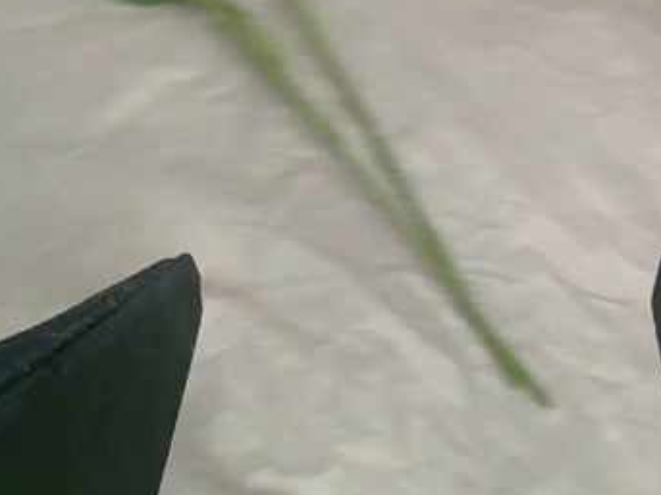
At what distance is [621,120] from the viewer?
18.94 inches

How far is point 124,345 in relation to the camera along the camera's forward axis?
11.8 centimetres

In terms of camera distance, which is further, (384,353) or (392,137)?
(392,137)

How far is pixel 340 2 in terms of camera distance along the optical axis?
18.25 inches

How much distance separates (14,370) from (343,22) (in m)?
0.394

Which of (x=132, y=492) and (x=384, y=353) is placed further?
(x=384, y=353)

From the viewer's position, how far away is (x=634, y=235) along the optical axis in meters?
0.469

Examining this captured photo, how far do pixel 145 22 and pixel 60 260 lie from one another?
0.132 m

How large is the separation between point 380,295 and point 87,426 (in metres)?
0.325

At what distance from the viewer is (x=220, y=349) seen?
15.91 inches

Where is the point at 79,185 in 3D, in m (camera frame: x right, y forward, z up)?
(-0.117, 0.412, 0.030)

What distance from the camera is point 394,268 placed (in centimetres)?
43.4

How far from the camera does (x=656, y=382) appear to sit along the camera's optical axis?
452mm

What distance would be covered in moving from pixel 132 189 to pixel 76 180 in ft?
0.084

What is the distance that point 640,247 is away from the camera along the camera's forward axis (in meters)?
0.468

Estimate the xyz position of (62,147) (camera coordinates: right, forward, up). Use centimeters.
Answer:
(-12.7, 41.6, 4.9)

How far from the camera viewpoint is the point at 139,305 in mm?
123

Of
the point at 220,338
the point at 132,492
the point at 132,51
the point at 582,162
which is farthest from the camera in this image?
the point at 582,162

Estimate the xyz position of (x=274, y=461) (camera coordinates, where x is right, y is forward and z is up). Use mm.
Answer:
(-23, 392, -96)

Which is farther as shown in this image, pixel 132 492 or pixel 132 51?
pixel 132 51

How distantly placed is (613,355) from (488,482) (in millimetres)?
101

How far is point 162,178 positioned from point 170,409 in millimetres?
294

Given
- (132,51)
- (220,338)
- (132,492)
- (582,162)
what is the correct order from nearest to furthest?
(132,492)
(220,338)
(132,51)
(582,162)
